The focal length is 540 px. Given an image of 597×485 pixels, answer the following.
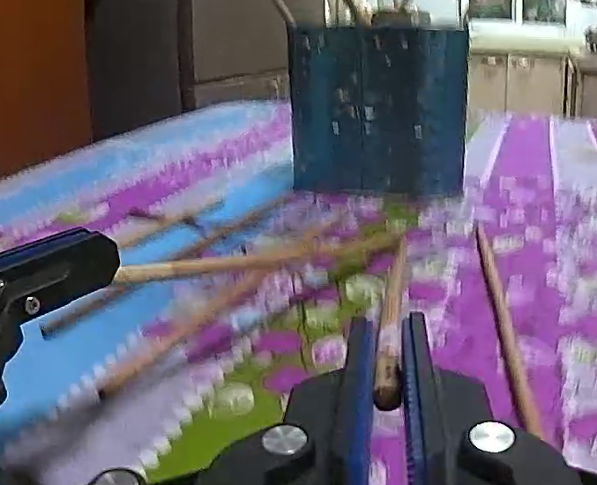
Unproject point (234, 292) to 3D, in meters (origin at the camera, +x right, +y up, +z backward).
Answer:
(-0.035, -0.027, -0.291)

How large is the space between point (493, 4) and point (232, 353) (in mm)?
3722

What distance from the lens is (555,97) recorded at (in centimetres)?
281.0

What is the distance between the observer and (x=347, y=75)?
1.295 ft

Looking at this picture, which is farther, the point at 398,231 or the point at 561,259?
the point at 398,231

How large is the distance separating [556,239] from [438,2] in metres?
3.489

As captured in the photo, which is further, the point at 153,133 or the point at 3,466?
the point at 153,133

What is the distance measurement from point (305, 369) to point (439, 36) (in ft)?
0.852

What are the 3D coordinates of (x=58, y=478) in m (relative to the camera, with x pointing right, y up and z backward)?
(-0.090, -0.085, -0.170)

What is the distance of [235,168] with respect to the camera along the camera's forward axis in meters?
0.537

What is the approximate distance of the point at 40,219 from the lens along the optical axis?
0.434m

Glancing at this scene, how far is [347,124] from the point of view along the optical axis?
41.2 cm

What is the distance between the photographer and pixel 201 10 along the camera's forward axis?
3.409 feet

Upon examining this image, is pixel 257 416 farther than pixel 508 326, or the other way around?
pixel 508 326

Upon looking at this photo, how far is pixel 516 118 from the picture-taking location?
726 mm

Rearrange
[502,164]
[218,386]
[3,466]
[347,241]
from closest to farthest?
1. [3,466]
2. [218,386]
3. [347,241]
4. [502,164]

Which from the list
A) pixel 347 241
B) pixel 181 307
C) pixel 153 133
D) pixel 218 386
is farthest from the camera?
pixel 153 133

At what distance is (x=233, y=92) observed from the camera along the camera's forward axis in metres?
1.175

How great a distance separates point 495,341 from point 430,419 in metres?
0.166

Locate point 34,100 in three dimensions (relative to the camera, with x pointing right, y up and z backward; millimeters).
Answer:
(-556, 278, -999)

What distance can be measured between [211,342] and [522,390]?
140mm

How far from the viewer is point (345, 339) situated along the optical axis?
0.246 meters

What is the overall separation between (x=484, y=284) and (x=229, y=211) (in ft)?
0.696
